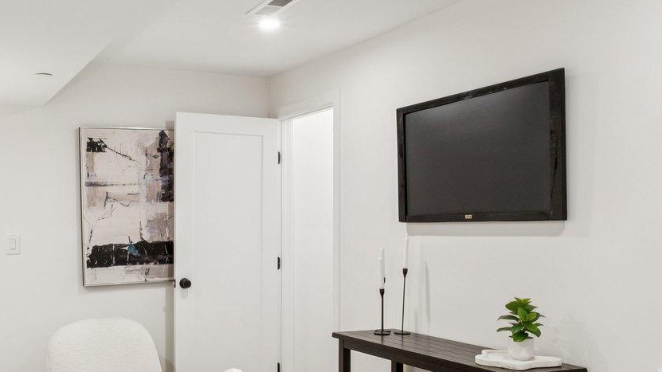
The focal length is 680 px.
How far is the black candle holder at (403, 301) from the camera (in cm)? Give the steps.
Endpoints: (408, 268), (402, 335)
Actual size ≈ 33.8 cm
Size in pixels = √((408 − 402)² + (335 − 268)²) = 67 px
Depth = focal length × actual size / size in pixels = 680 × 33.8 / 67 = 343.0 cm
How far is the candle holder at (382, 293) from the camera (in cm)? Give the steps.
Endpoints: (383, 285), (376, 334)
Actual size ≈ 25.8 cm
Size in pixels = √((383 − 376)² + (334 − 285)²) = 49 px
Depth = focal length × actual size / size in pixels = 680 × 25.8 / 49 = 358.0 cm
